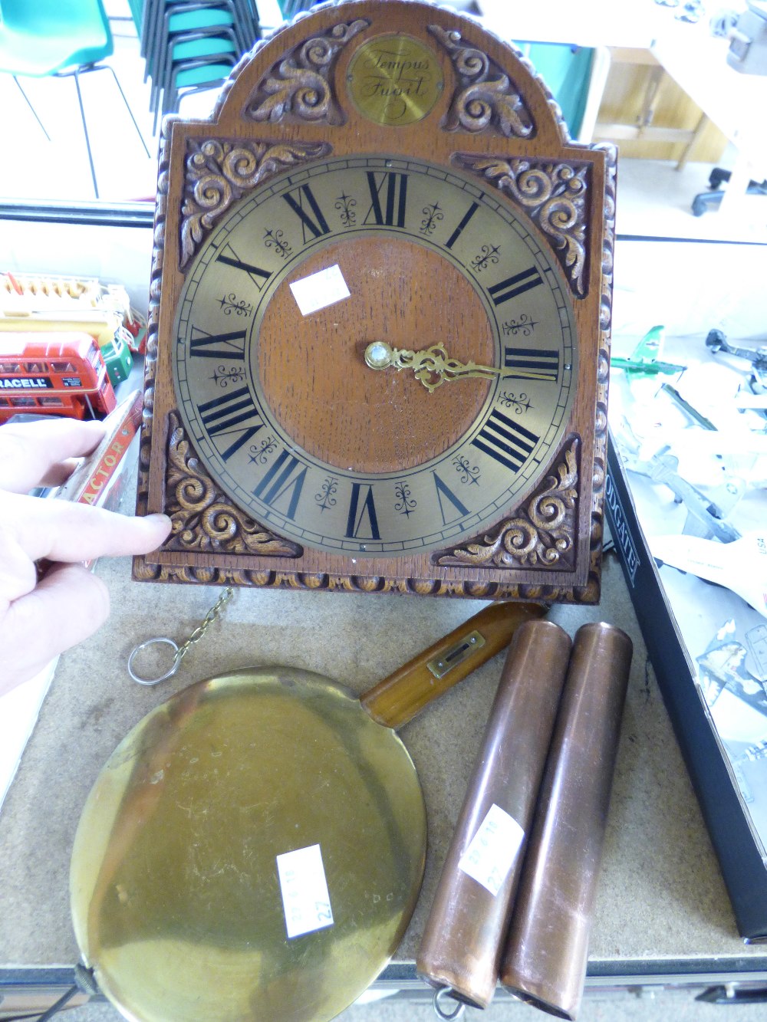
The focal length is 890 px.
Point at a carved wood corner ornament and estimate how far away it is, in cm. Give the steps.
Pixel: (210, 509)
Endpoints: (168, 438), (262, 556)
Size in the image = sqrt((262 - 168)**2 + (556 - 438)**2) = 151 px
Physical size ~ 7.0 cm
Depth = focal length * physical size / size in the image = 890 * 7.0 / 151 = 41.3 cm
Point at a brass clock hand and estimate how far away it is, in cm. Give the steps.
Pixel: (439, 365)
Endpoints: (365, 355), (549, 379)
Size in the image = sqrt((549 - 365)**2 + (379 - 355)**2) = 186 px
Physical size ~ 8.4 cm
Depth = focal length * physical size / size in the image = 890 * 8.4 / 186 = 40.2 cm
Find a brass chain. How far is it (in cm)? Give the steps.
Pixel: (204, 625)
Endpoints: (175, 662), (232, 589)
Size in the image = sqrt((232 - 175)**2 + (662 - 589)**2) = 93 px
Physical size ~ 4.8 cm
Depth = focal length * physical size / size in the image = 890 * 4.8 / 93 = 45.9 cm
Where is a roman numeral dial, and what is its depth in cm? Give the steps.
Pixel: (327, 343)
Endpoints: (213, 232), (538, 478)
Size in the image = sqrt((538 - 213)**2 + (478 - 232)**2) = 408 px
Physical size ~ 18.5 cm
Depth = focal length * physical size / size in the image = 890 * 18.5 / 408 = 40.4 cm
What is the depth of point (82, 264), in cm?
58.1
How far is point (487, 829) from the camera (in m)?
0.362
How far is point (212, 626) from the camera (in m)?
0.461
